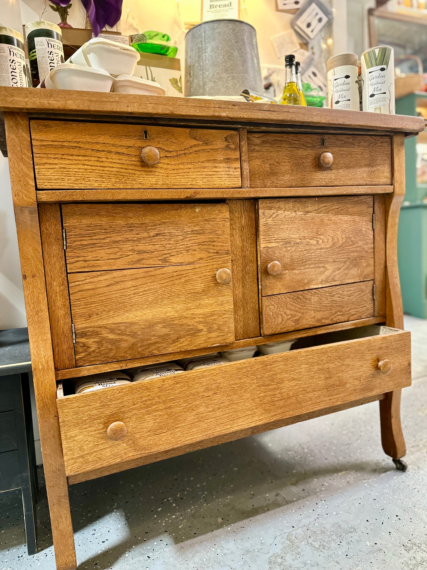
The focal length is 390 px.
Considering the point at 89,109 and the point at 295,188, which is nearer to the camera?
the point at 89,109

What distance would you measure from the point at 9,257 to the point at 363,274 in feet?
3.29

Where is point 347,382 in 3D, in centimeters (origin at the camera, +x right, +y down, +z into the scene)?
(33, 24, 94)

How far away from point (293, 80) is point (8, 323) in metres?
1.09

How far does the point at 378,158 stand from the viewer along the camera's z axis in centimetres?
101

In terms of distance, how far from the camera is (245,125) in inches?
33.0

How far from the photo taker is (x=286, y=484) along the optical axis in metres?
1.08

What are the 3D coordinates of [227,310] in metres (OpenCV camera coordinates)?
(0.03, 0.06, 0.86)

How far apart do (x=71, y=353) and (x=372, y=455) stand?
3.18ft

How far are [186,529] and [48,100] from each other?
37.9 inches

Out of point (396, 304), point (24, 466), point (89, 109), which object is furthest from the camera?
point (396, 304)

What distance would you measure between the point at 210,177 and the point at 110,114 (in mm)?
227

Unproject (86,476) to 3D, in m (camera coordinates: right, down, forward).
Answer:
(-0.25, 0.38, 0.77)

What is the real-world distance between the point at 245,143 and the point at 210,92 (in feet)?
1.38

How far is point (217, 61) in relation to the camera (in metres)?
1.14

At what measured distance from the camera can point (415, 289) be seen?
2.86 meters

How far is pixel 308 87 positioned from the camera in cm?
136

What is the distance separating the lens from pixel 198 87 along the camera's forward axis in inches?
46.1

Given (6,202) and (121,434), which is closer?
(121,434)

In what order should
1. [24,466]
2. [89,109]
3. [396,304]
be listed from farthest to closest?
[396,304], [24,466], [89,109]

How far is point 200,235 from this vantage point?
0.83 m

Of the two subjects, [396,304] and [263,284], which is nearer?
[263,284]

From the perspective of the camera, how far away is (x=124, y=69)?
2.60 feet
